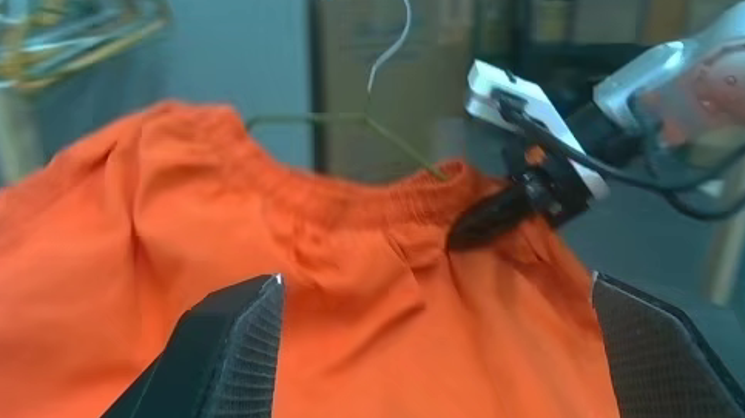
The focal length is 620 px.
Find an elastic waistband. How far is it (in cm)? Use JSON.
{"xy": [352, 209], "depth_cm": 40.2}
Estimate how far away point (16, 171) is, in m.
0.624
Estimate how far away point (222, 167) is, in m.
0.371
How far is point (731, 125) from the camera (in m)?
0.357
